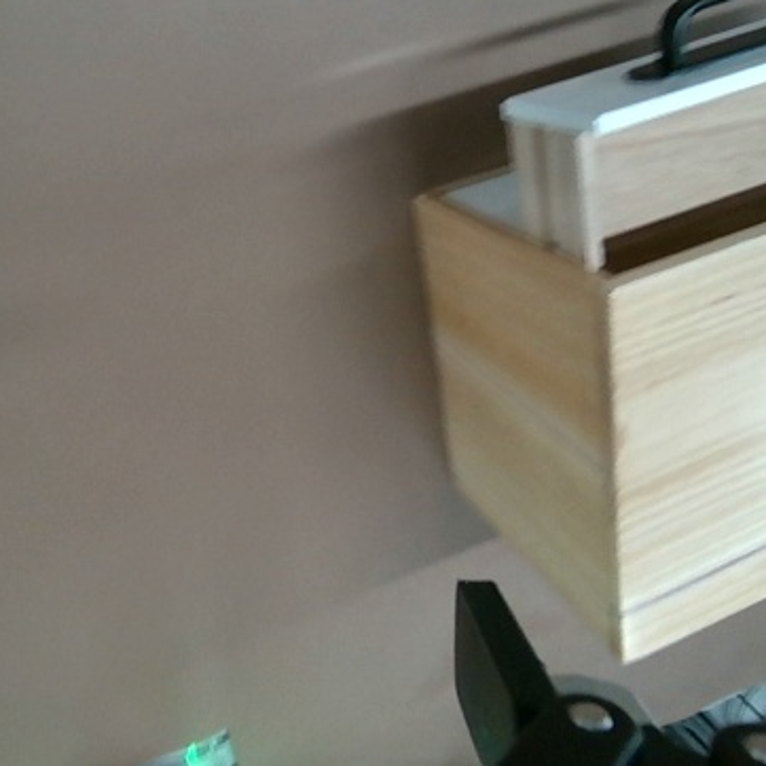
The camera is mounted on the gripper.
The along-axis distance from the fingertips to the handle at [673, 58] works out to 27 cm.
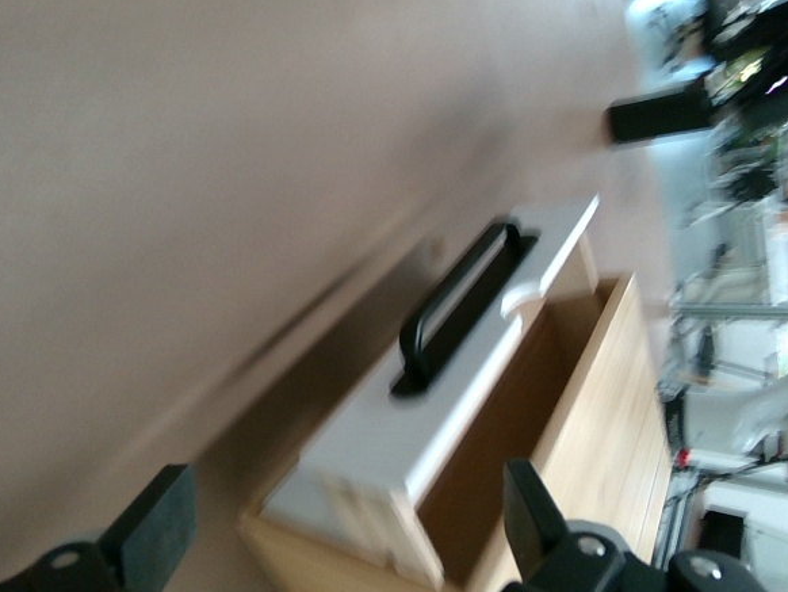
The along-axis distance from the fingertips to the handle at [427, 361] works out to 16 cm.
